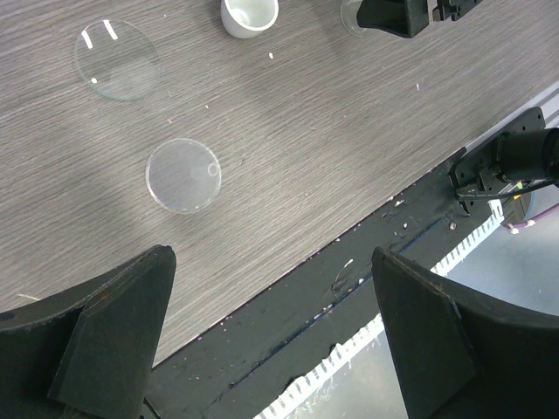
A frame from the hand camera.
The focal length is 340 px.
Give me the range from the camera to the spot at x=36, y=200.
Around 0.248 m.
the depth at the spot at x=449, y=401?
Around 0.084 m.
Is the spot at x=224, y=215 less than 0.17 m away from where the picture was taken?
No.
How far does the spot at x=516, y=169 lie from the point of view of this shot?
Around 0.424 m.
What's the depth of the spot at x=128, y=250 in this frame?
Around 0.277 m.
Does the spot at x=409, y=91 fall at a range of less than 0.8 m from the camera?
Yes.
